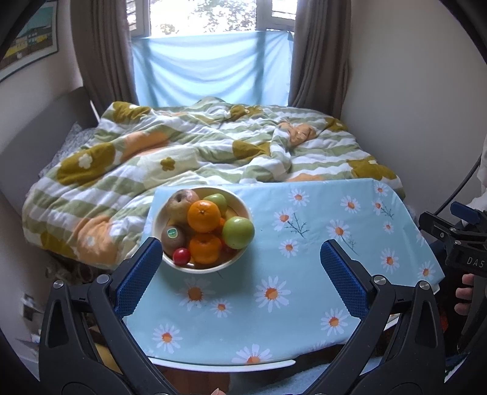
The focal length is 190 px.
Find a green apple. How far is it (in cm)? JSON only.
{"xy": [238, 232], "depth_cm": 29.5}
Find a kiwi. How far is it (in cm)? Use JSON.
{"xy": [173, 235], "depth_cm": 31.8}
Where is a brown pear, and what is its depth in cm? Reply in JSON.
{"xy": [180, 202], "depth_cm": 34.3}
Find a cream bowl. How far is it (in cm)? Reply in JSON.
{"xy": [239, 204], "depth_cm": 39.2}
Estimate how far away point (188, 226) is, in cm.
36.3
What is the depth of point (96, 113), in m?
1.168
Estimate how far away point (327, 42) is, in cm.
100.0
